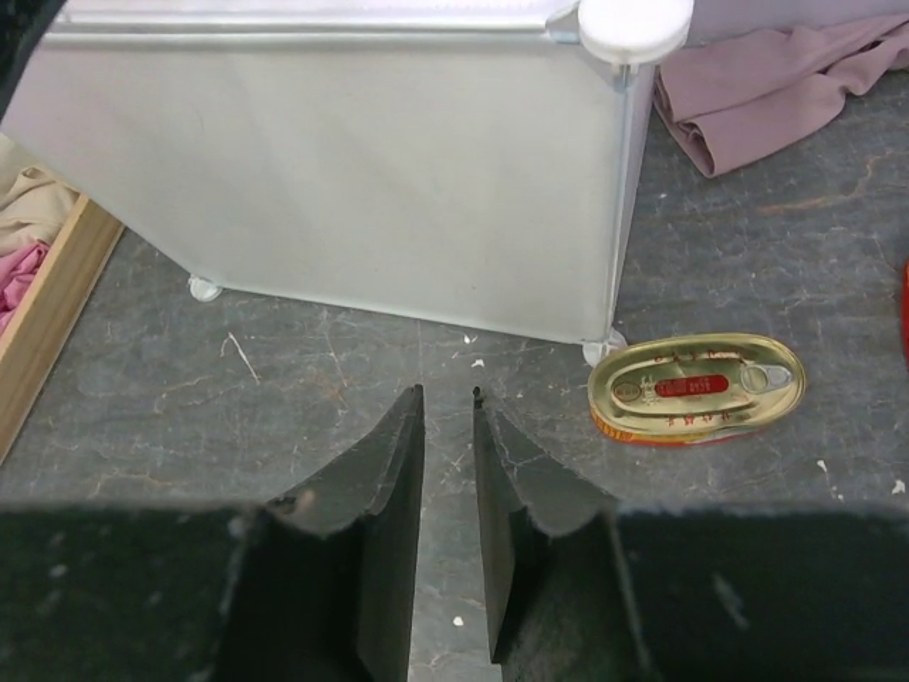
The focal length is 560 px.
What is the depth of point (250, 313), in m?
0.554
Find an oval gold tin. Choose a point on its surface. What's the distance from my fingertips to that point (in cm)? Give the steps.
Where the fingertips would meet: pixel (447, 405), depth ≈ 14.9 cm
Oval gold tin: pixel (705, 387), depth ≈ 39.7 cm
Ahead = object depth - fingertip depth = 39.7 - 14.9 = 24.8 cm
Right of the fingertips ≈ 18.2 cm
Down from the fingertips ≈ 1.5 cm
Straight-line distance = √(ahead² + right² + down²) = √(24.8² + 18.2² + 1.5²) = 30.8 cm
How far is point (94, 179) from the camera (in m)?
0.399
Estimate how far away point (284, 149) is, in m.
0.303
